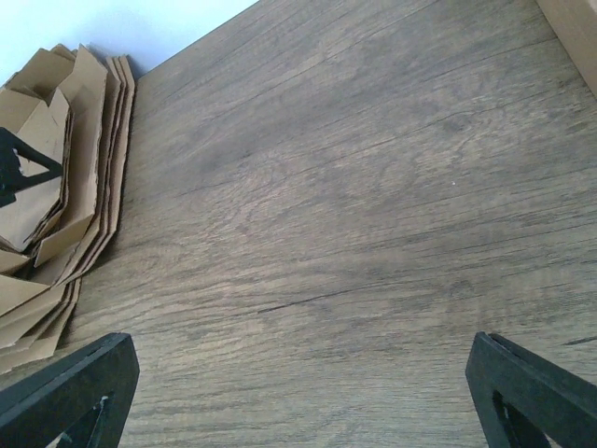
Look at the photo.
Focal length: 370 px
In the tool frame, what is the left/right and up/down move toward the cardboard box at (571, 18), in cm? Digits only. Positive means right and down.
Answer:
+16.0, -9.1
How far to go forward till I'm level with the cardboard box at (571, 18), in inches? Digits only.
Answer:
7.0
